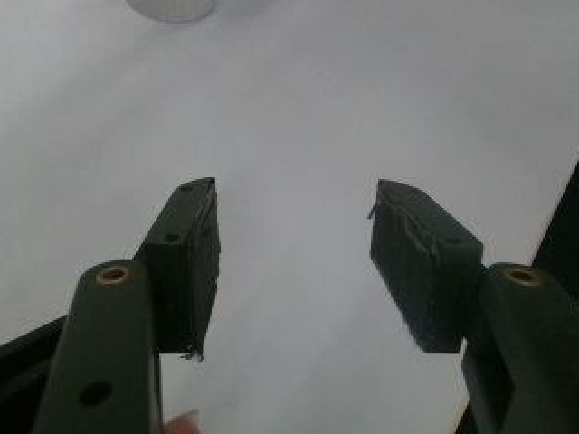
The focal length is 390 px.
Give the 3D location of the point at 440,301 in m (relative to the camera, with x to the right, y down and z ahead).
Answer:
(0.031, 0.017, 0.081)

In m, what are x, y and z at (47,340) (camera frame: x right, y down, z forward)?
(-0.045, 0.023, 0.070)

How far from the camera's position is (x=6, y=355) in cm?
6.5

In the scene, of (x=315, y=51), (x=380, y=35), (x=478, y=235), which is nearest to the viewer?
(x=478, y=235)

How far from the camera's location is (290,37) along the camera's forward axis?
0.253 meters

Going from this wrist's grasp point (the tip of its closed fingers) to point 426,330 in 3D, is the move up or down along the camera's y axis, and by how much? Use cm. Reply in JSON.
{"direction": "down", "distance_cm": 2.9}

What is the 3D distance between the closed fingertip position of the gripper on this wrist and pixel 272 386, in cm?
9.6

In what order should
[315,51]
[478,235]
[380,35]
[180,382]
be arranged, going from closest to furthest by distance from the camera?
[180,382], [478,235], [315,51], [380,35]

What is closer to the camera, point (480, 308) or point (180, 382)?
point (480, 308)

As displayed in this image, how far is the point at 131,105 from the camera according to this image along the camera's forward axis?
20.5 cm

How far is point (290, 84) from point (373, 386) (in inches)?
6.72

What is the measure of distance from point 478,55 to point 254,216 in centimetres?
21.4

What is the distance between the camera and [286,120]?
22.5 centimetres

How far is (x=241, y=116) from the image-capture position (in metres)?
0.218

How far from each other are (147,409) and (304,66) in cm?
23.1

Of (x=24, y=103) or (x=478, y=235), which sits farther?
(x=478, y=235)

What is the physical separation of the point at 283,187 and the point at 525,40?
0.243 m

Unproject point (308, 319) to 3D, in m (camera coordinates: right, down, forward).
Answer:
(0.009, 0.047, 0.181)

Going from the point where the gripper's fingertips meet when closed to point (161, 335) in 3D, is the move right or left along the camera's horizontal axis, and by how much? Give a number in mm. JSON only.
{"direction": "left", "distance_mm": 27}

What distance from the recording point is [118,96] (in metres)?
0.205

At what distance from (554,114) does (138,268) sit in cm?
30.7

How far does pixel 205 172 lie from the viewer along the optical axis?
199 mm

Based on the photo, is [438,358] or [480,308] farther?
[438,358]

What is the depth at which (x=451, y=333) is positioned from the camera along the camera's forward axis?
0.083 m

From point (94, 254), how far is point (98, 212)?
0.066 ft

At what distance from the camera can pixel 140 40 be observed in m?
0.224

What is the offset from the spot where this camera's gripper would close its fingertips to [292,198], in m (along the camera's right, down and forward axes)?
(0.002, -0.005, 0.097)
